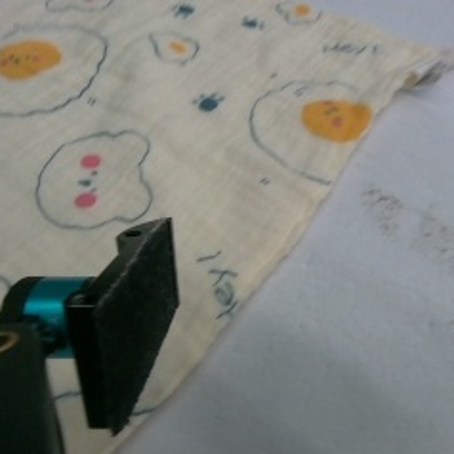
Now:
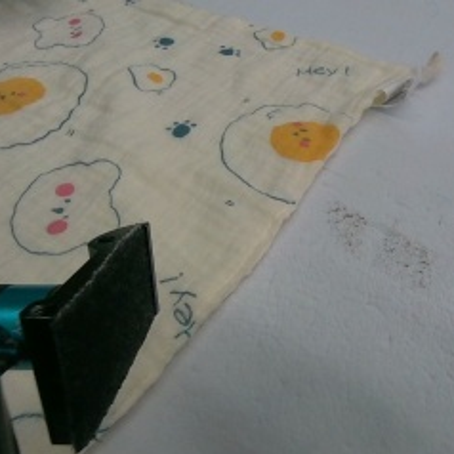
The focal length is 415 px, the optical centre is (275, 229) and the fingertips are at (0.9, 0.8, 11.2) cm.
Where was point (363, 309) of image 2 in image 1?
[403, 293]
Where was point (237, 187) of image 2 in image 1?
[271, 165]
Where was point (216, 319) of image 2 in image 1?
[257, 299]
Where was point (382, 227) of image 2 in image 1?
[417, 212]
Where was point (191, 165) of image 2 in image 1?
[222, 140]
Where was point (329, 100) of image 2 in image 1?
[359, 80]
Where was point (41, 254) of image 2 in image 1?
[71, 228]
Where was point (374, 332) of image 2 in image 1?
[415, 317]
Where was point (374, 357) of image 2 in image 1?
[416, 341]
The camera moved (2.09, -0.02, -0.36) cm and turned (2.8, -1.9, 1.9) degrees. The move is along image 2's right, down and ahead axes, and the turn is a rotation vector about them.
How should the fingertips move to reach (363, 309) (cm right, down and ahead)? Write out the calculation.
Same point in image 1: (403, 293)
Lens distortion: small
Corrected for the turn = (403, 293) rotated by (-2.8, 1.9, -1.9) degrees = (422, 310)
Parallax in x = 422 − 363 = 59 px
Pixels from centre = 422 − 275 = 147 px
Depth = (focal length × move right − pixels from centre × move ahead) ÷ parallax = (415 × 2.09 − 147 × (-0.36)) ÷ 59 = (867.35 − (-52.92)) ÷ 59 = 920.27 ÷ 59 = 15.6 cm
Right of the camera = (x − centre x) × depth ÷ focal length = (363 − 275) × 15.6 ÷ 415 = 3.3 cm
Down from the camera = (y − centre y) × depth ÷ focal length = (309 − 229) × 15.6 ÷ 415 = 3.0 cm
Offset = (right, down, depth) − fingertips = (3.3, 3.0, 15.6) − (0.9, 0.8, 11.2) = (2.4, 2.2, 4.4) cm
If I closed now, would that point be between the fingertips? no
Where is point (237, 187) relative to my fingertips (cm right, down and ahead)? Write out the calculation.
Same point in image 1: (271, 165)
Lens distortion: small
Corrected for the turn = (271, 165) rotated by (-2.8, 1.9, -1.9) degrees = (283, 186)
Parallax in x = 283 − 237 = 46 px
Pixels from centre = 283 − 275 = 8 px
Depth = (focal length × move right − pixels from centre × move ahead) ÷ parallax = (415 × 2.09 − 8 × (-0.36)) ÷ 46 = (867.35 − (-2.88)) ÷ 46 = 870.23 ÷ 46 = 18.9 cm
Right of the camera = (x − centre x) × depth ÷ focal length = (237 − 275) × 18.9 ÷ 415 = -1.7 cm
Down from the camera = (y − centre y) × depth ÷ focal length = (187 − 229) × 18.9 ÷ 415 = -1.9 cm
Offset = (right, down, depth) − fingertips = (-1.7, -1.9, 18.9) − (0.9, 0.8, 11.2) = (-2.6, -2.7, 7.7) cm
If I closed now, would that point be between the fingertips? no
